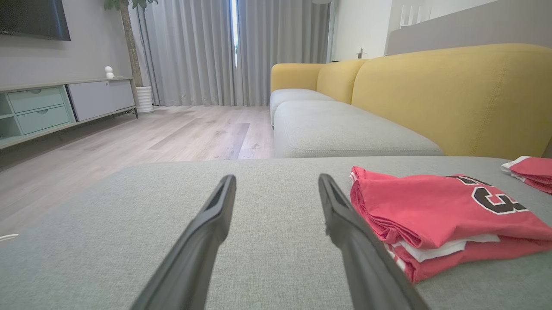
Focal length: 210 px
The spot at pixel (192, 126) is how far from the camera?
[A] 2.28 m
[B] 3.81 m
Answer:
[A]
The low sideboard at (43, 108) is how far from the camera?
[A] 6.72 m
[B] 1.46 m
[C] 14.40 m
[D] 3.14 m
Answer:
[B]
The spot at pixel (434, 222) is how far from the camera?
[A] 0.42 m
[B] 0.22 m
Answer:
[B]
The spot at pixel (277, 119) is how far from the camera?
[A] 0.62 m
[B] 1.28 m
[C] 0.14 m
[D] 0.30 m
Answer:
[B]
